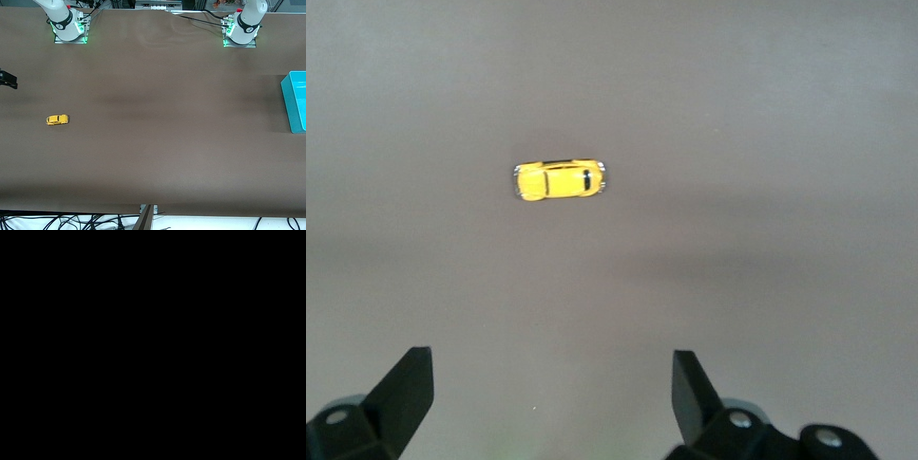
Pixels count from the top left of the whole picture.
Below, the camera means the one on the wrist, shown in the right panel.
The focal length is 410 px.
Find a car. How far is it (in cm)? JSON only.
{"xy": [560, 180], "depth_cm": 49.7}
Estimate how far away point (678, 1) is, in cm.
47.9
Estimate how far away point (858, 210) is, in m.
0.549
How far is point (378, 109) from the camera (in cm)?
49.4
